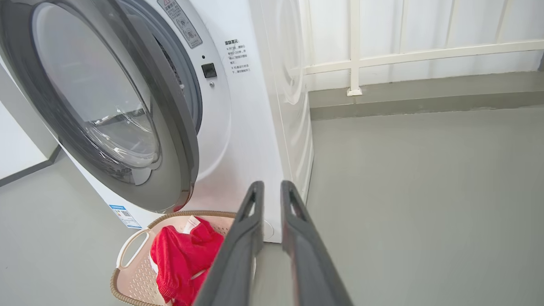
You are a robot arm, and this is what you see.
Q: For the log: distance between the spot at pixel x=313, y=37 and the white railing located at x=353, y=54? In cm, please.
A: 24 centimeters
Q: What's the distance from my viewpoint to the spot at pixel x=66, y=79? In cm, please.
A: 45 centimeters
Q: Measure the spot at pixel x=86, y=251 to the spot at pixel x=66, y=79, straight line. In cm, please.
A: 64 centimeters
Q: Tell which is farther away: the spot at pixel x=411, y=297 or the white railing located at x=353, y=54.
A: the white railing located at x=353, y=54
